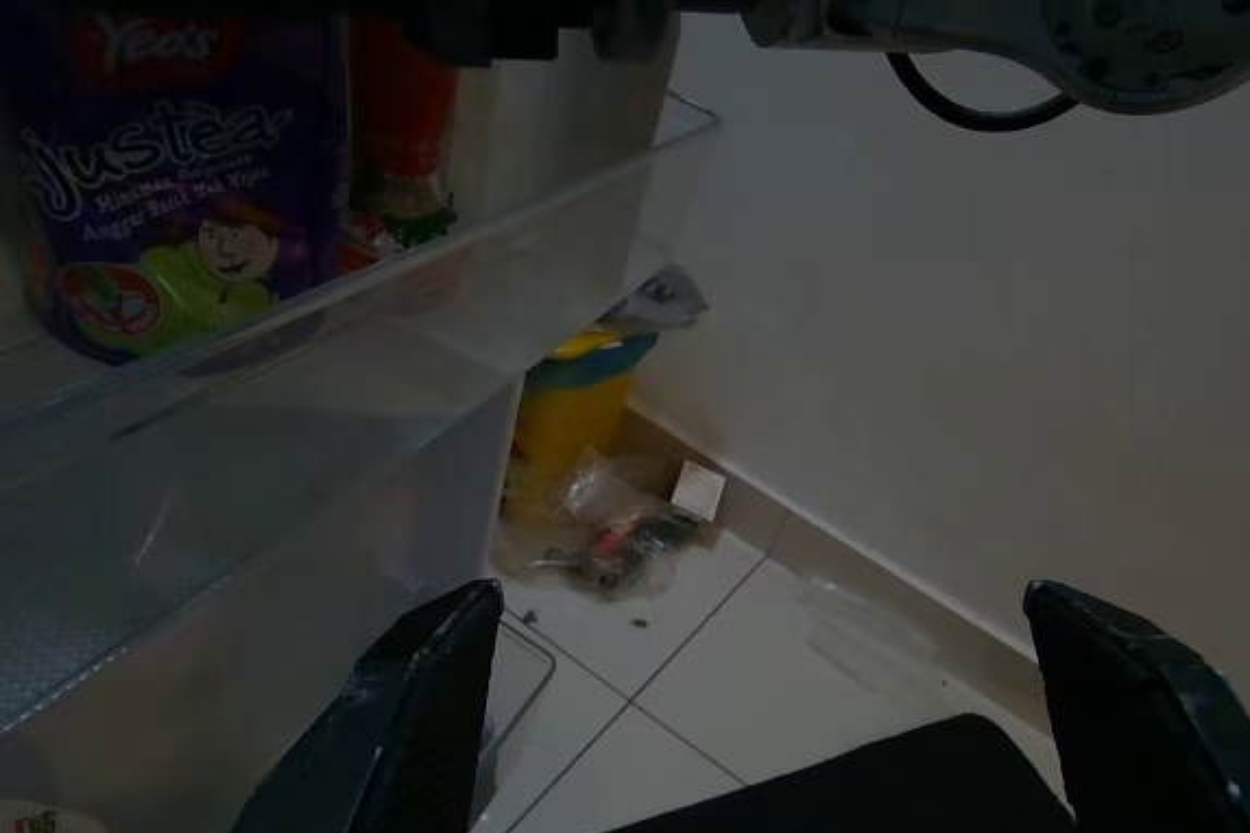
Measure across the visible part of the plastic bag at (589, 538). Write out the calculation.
True size: about 18.3 cm
Endpoints: (545, 508), (662, 588)
Apparent size = sqrt((662 - 545)^2 + (588 - 508)^2) = 142 px
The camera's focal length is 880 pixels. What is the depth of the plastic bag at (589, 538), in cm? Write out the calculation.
Depth = focal length * true size / apparent size = 880 * 18.3 / 142 = 113.4 cm
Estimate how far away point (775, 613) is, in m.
1.162
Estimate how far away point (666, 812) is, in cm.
91.8
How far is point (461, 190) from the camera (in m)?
0.283
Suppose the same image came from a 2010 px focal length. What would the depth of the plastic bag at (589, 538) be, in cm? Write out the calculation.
Depth = focal length * true size / apparent size = 2010 * 18.3 / 142 = 259.0 cm
